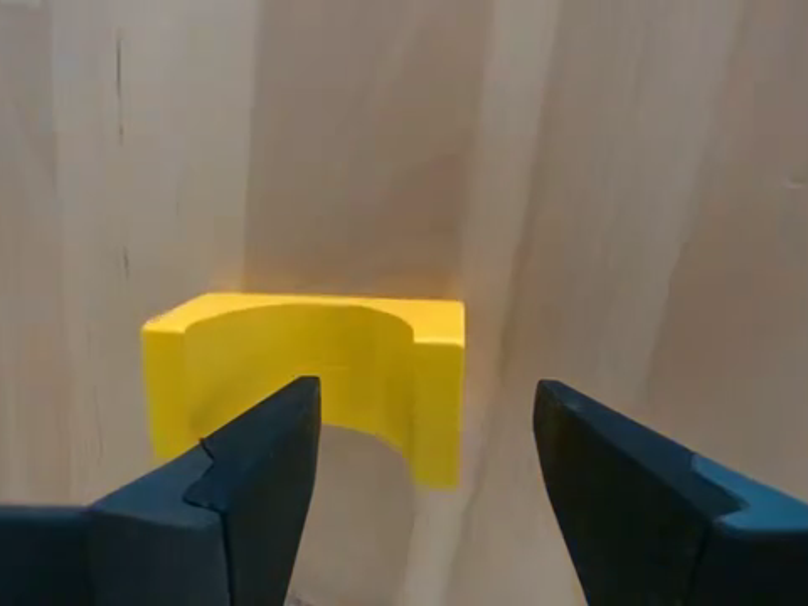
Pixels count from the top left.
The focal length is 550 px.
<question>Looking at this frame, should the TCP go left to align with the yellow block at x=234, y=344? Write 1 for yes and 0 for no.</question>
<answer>1</answer>
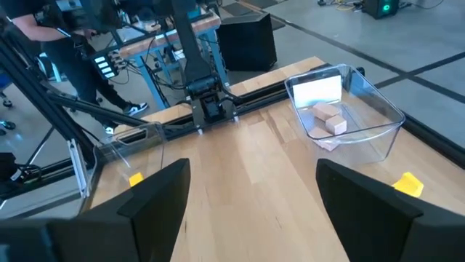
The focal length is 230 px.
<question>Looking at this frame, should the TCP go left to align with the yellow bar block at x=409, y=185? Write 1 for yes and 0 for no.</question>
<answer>0</answer>
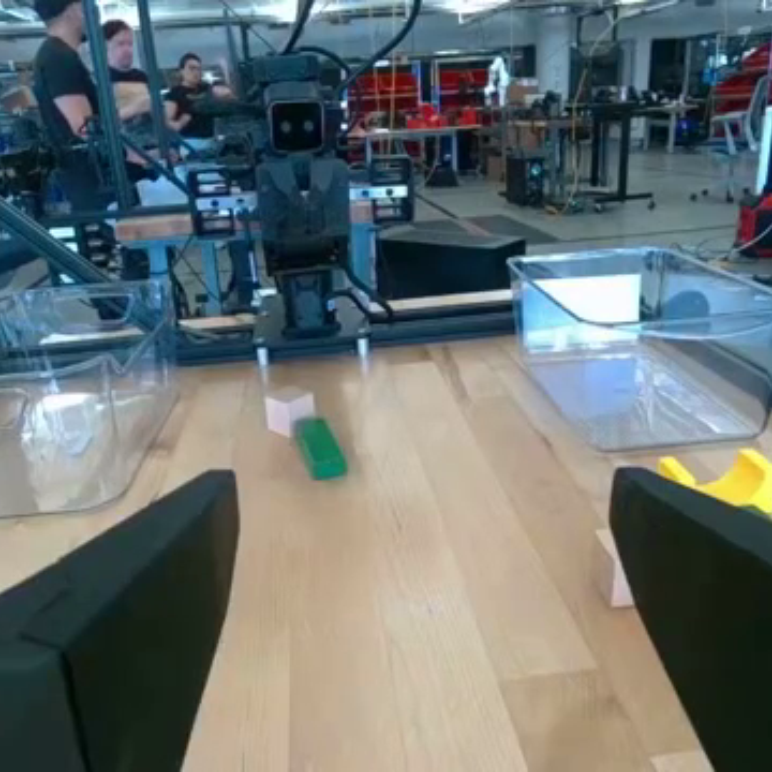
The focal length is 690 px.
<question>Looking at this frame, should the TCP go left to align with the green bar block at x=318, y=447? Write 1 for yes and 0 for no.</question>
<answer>1</answer>
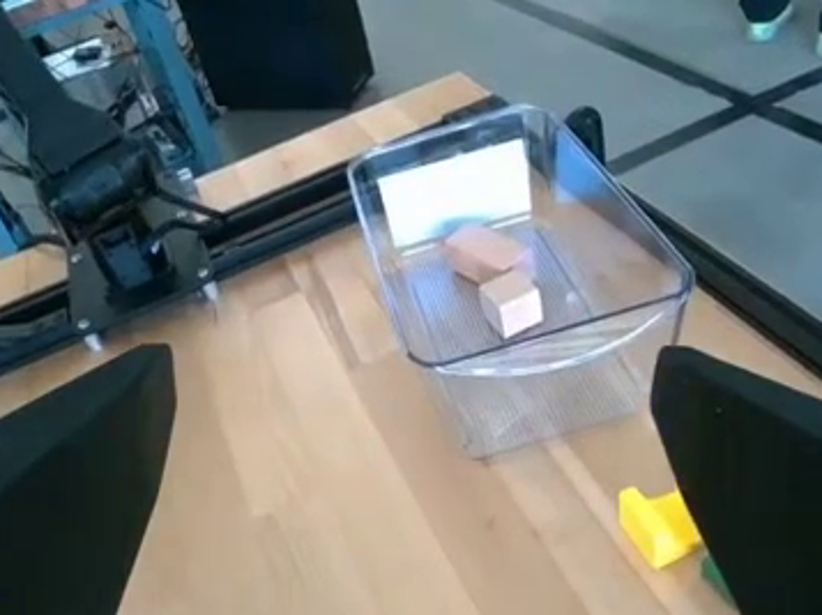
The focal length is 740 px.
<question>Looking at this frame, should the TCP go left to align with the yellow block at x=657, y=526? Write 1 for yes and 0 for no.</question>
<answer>0</answer>
